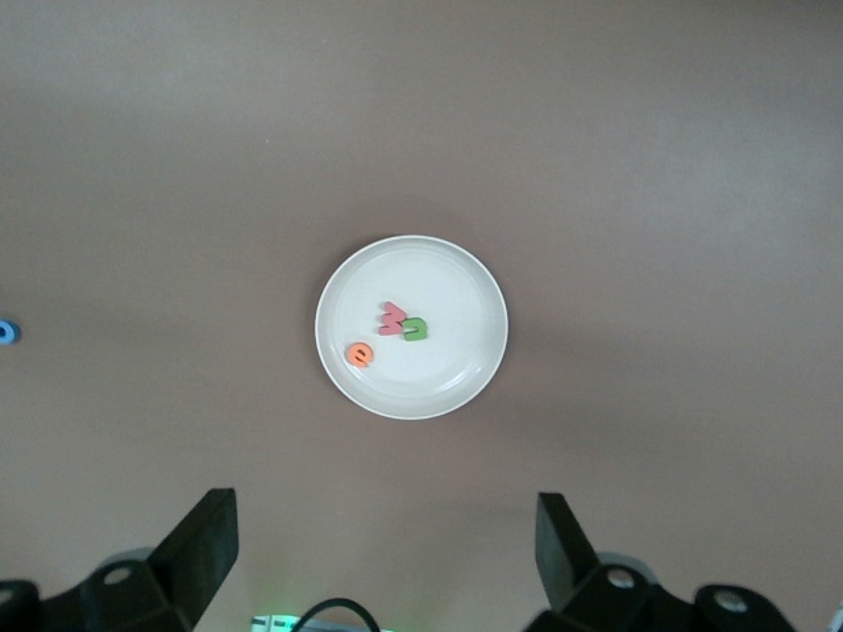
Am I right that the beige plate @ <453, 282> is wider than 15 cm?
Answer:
yes
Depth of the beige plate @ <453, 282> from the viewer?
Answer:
53.1 cm
